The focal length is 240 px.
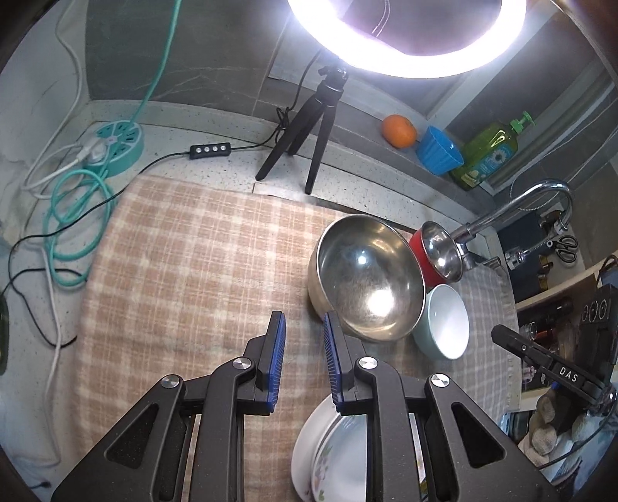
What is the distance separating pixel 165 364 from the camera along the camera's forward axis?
0.19m

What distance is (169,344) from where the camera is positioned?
0.655 feet

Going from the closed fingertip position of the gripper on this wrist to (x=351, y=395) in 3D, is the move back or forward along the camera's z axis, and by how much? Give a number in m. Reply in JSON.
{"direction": "back", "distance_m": 0.064}

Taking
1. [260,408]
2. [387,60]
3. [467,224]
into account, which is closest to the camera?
[260,408]

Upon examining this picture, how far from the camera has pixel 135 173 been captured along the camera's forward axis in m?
0.28

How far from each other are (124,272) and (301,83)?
43.8 centimetres

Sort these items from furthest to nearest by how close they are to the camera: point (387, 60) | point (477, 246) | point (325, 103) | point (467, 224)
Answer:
point (477, 246), point (467, 224), point (325, 103), point (387, 60)

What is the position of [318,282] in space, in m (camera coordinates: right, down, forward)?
(0.012, 0.023, 0.212)

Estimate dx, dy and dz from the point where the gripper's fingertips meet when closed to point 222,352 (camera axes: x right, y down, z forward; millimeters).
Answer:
(-84, 63, 88)

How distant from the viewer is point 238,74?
0.28 m

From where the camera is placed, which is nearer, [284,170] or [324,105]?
[324,105]

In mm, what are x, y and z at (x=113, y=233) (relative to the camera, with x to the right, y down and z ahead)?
(-219, -27, 207)

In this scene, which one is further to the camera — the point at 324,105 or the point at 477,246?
the point at 477,246

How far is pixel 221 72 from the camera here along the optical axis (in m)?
0.27

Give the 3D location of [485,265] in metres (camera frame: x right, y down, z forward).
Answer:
(0.490, 0.025, 0.511)

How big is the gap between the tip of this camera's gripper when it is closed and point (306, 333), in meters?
0.14

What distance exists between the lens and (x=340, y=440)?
21.1 centimetres

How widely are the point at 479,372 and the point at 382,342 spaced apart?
366mm

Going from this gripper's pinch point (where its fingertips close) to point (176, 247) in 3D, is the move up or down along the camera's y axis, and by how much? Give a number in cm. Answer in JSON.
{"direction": "up", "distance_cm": 4.6}

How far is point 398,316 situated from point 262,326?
15.8 centimetres

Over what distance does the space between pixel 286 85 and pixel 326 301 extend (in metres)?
0.42

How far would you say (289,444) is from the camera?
20.0 centimetres

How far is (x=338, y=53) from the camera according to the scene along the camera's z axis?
0.593 ft

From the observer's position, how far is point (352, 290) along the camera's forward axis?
0.27 m

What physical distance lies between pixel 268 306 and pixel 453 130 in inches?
23.74

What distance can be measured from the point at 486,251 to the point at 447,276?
1.432 ft

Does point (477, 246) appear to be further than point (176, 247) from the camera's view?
Yes
